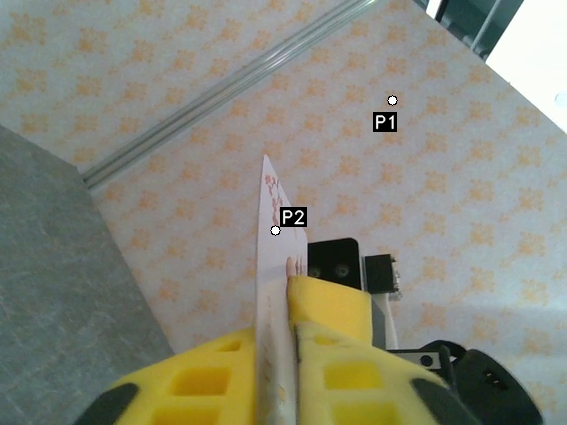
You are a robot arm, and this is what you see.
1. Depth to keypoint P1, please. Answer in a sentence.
In camera coordinates, keypoint P1 has a depth of 32.4in.
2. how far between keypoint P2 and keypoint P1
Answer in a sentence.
The direct distance between keypoint P2 and keypoint P1 works out to 31.8in.
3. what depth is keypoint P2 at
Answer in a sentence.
In this image, the depth of keypoint P2 is roughly 4.5in.
